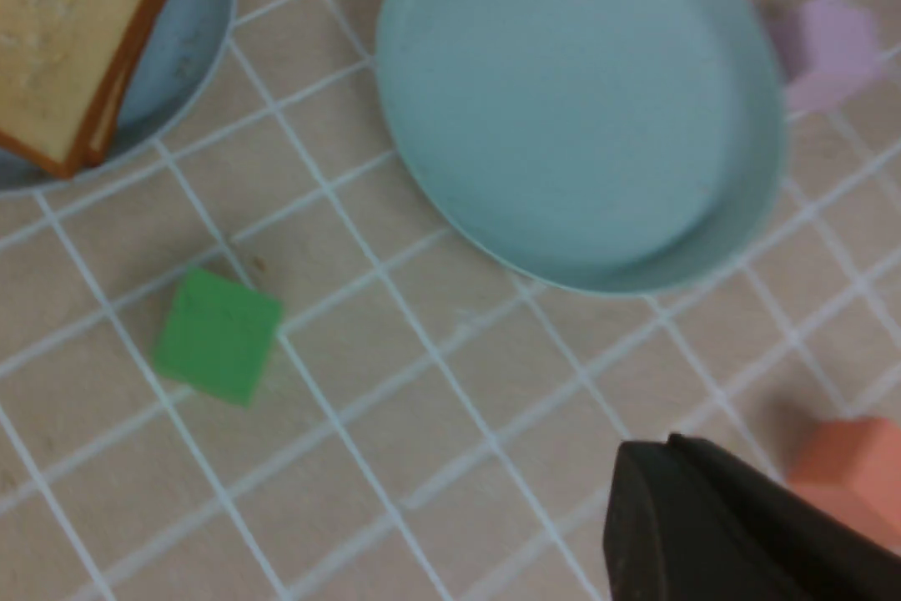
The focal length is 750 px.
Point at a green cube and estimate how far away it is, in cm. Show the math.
Pixel: (217, 336)
Edges: (196, 388), (238, 286)
Apparent size = sqrt((238 - 196)^2 + (388 - 286)^2) = 110 px
Real size ≈ 3.8 cm
Distance from the camera = focal length * real size / apparent size = 750 * 3.8 / 110 = 25.9 cm
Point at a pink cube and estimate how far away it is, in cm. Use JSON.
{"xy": [824, 38], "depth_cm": 33.9}
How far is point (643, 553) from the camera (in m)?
0.096
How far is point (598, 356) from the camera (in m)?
0.314
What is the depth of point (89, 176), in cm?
27.5
